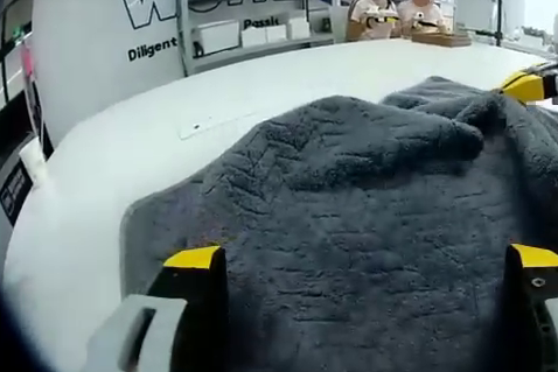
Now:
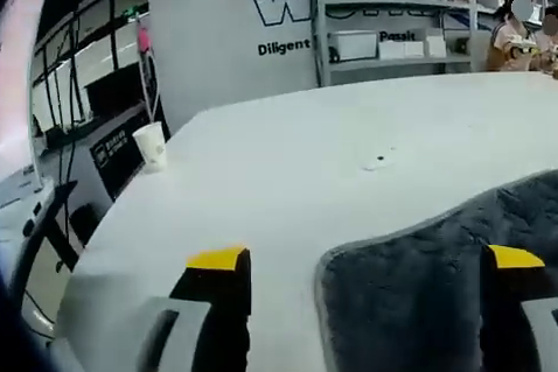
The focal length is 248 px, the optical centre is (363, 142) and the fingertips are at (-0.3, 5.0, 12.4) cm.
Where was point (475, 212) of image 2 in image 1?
[239, 148]
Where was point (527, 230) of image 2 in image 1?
[294, 156]
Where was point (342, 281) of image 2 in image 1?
[135, 226]
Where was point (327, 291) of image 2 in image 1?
[124, 235]
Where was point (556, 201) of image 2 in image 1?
[333, 123]
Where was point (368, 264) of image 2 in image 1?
[155, 209]
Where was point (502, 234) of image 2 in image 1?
[264, 163]
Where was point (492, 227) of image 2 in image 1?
[252, 158]
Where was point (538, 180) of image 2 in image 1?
[312, 106]
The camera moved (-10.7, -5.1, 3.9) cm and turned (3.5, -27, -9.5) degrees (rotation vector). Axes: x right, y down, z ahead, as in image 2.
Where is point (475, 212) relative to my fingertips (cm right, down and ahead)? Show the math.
In image 1: (239, 148)
Lens distortion: too large to triangulate
Estimated depth ≈ 19.4 cm
Right of the camera ≈ 9.8 cm
Down from the camera ≈ 6.2 cm
Offset = (right, down, depth) − fingertips = (9.8, 6.2, 19.4) − (-0.3, 5.0, 12.4) = (10.1, 1.2, 7.0) cm
Is that point where the fingertips would close? no
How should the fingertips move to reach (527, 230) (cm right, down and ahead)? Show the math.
In image 1: (294, 156)
Lens distortion: too large to triangulate
Estimated depth ≈ 17.5 cm
Right of the camera ≈ 14.6 cm
Down from the camera ≈ 7.9 cm
Offset = (right, down, depth) − fingertips = (14.6, 7.9, 17.5) − (-0.3, 5.0, 12.4) = (14.9, 2.9, 5.1) cm
Is that point where the fingertips would close? no
